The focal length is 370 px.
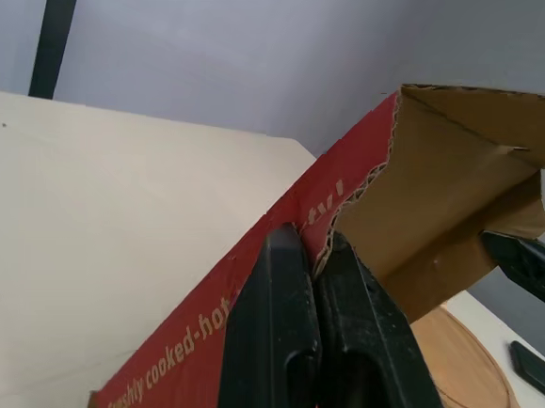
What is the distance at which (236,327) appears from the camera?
6.3 centimetres

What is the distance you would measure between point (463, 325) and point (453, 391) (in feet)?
0.548

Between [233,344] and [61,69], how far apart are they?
71.0 cm

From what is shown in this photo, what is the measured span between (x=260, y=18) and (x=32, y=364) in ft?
2.477

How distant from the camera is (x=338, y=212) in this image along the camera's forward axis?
0.266 ft

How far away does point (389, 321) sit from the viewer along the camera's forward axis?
63mm

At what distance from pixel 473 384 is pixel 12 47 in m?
0.787

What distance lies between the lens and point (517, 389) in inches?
18.91

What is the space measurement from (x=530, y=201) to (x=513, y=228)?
0.72 inches

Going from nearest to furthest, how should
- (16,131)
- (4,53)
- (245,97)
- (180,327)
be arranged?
(180,327)
(16,131)
(4,53)
(245,97)

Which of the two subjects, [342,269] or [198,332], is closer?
[342,269]

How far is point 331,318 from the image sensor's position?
63 millimetres

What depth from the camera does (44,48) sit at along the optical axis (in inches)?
22.93

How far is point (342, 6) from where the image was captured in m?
0.872

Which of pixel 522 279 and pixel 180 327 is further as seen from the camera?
pixel 522 279

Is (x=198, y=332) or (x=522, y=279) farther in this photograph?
(x=522, y=279)

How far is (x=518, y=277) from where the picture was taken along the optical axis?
21.4cm

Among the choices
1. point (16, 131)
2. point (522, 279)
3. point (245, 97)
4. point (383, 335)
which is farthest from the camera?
point (245, 97)

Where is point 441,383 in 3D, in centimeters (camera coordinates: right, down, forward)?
(18.1, 19.2, 39.8)

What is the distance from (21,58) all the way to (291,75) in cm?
56.1

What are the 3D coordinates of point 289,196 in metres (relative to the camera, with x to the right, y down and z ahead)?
(0.005, -0.002, 0.104)

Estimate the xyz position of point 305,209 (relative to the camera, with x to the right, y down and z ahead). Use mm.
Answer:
(8, 1, 93)

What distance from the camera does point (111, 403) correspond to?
0.177 metres
